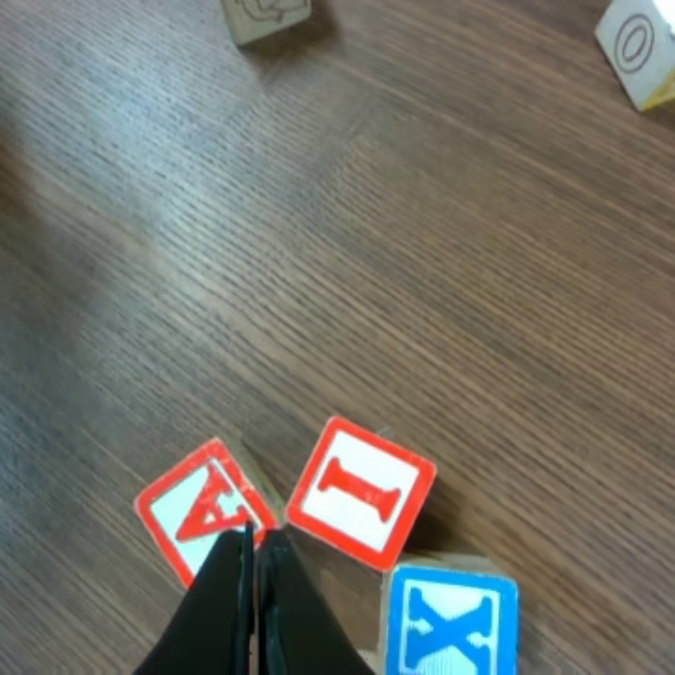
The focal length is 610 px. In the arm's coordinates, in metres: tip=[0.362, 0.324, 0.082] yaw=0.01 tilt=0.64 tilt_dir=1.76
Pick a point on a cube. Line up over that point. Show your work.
Cube: pixel (199, 507)
Going straight down, the gripper lands at: (291, 516)
Error right in the picture ≈ -0.023 m
Error up in the picture ≈ 0.003 m
Picture right, in the arm's axes = (cos(yaw), sin(yaw)) = (cos(0.01), sin(0.01)) = (1.000, 0.010)
Picture up, in the arm's axes = (-sin(yaw), cos(yaw)) = (-0.010, 1.000)
Move = error right × picture right + error up × picture up = -0.023 × (1.000, 0.010) + 0.003 × (-0.010, 1.000) = (-0.023, 0.003) m
Goal = tip + move = (0.362, 0.324) + (-0.023, 0.003) = (0.339, 0.327) m
Length of the move = √((-0.023)² + 0.003²) = 0.023 m
Already lined up (within 0.02 m)? 0.023 ≥ 0.02, so no
